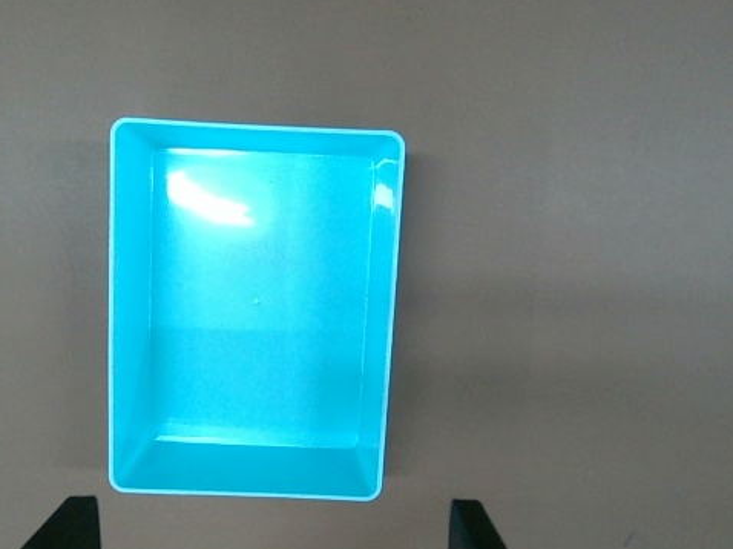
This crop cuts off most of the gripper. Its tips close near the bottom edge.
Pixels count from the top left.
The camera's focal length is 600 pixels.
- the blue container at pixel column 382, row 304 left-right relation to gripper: Right
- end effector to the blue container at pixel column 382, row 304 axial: 39.3 cm
